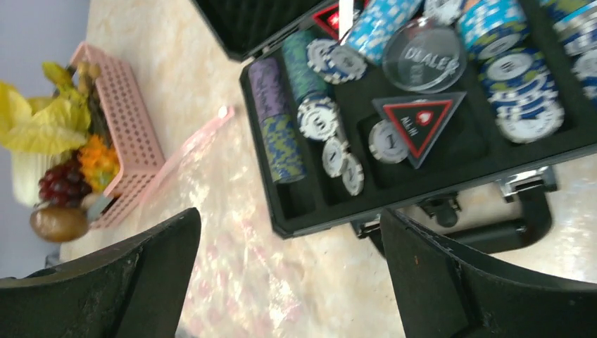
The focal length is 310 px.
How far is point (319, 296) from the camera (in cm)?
34.9
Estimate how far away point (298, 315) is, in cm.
36.1
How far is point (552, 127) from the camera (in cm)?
21.1
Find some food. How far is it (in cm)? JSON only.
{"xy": [58, 223], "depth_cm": 45.3}
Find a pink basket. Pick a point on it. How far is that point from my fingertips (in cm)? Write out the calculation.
Where the fingertips would meet: pixel (290, 213), depth ≈ 14.9 cm
Pink basket: pixel (123, 105), depth ≈ 51.1 cm
Ahead = object depth - fingertip depth = 51.1 - 14.9 = 36.2 cm
Right of the fingertips ≈ -29.3 cm
Down from the fingertips ≈ -13.1 cm
Distance = sqrt(ahead^2 + right^2 + down^2) = sqrt(36.2^2 + (-29.3)^2 + (-13.1)^2) = 48.4 cm
